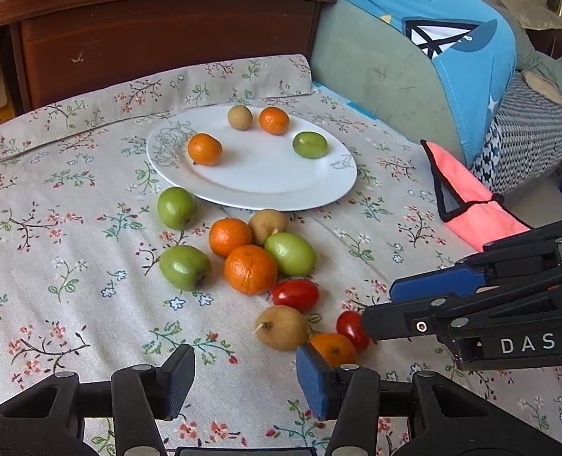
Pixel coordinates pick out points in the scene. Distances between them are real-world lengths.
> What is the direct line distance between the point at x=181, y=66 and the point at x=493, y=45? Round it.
40 centimeters
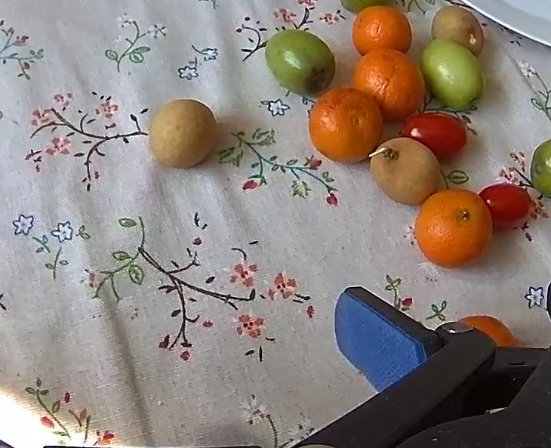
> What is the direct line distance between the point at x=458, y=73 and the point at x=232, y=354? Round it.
16 centimeters
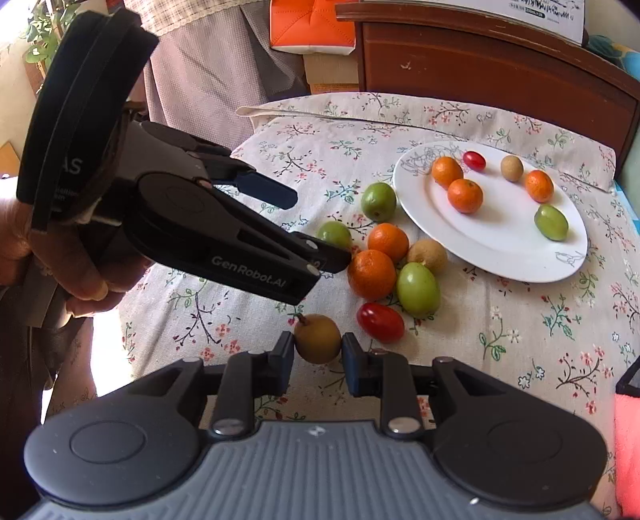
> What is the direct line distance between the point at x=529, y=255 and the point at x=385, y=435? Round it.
22 centimeters
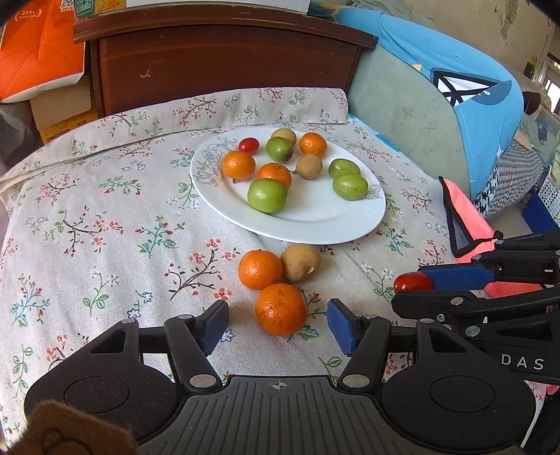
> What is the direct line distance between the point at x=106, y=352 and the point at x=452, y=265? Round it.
19 centimeters
